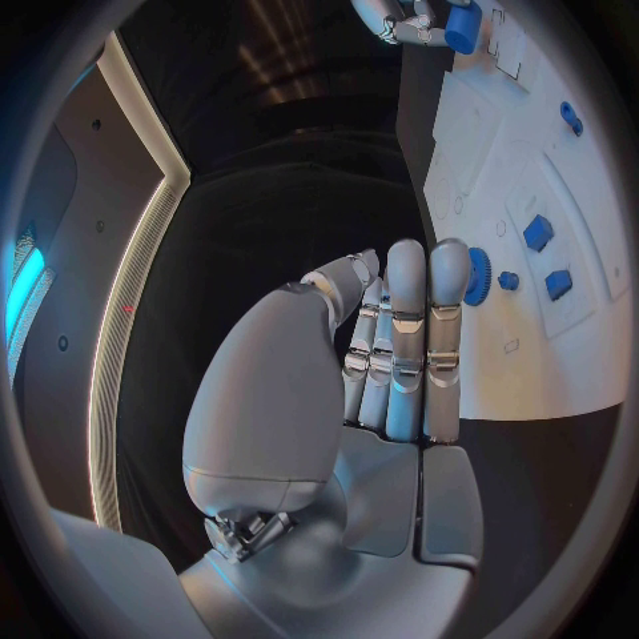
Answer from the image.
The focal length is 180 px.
Guess how far point (276, 220) is from the lens. Report lengths in mm.
About 754 mm.
Which sits further from the lens, point (421, 199) or point (176, 330)?
I'd go with point (176, 330).
camera to point (226, 207) distance pls
Report lengths in mm.
It's 889 mm away.
camera to point (384, 189) distance pls
Report lengths in mm.
The depth is 692 mm.
Of point (187, 261) and point (258, 137), is the latter farther from the camera? Return a boolean.
true
